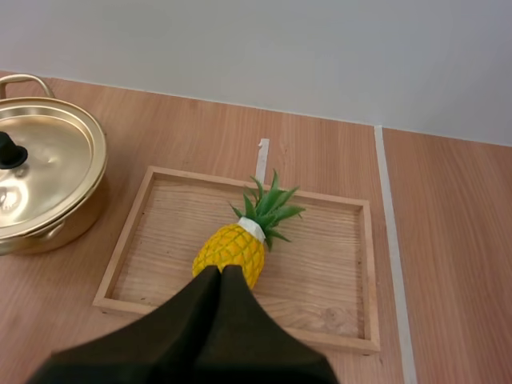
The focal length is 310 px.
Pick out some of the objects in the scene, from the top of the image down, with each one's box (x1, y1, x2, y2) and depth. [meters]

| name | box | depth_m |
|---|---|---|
| gold metal pot | [0, 74, 108, 255] | 0.300 |
| wooden tray | [94, 167, 379, 354] | 0.317 |
| yellow toy pineapple | [193, 170, 304, 289] | 0.275 |

